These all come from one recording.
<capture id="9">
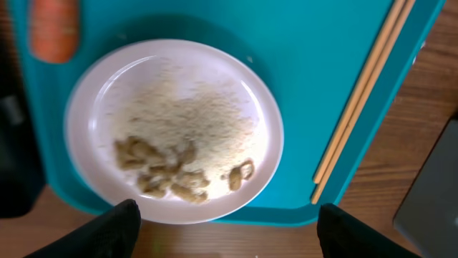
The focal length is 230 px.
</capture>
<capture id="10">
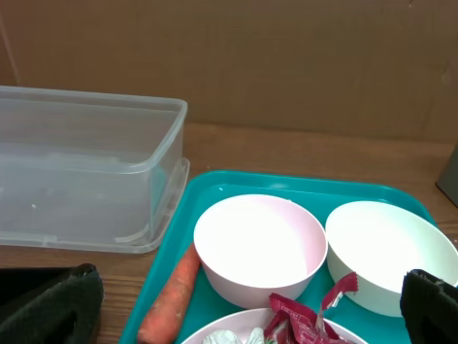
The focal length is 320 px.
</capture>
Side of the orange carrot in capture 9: left.
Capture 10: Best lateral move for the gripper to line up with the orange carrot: left.
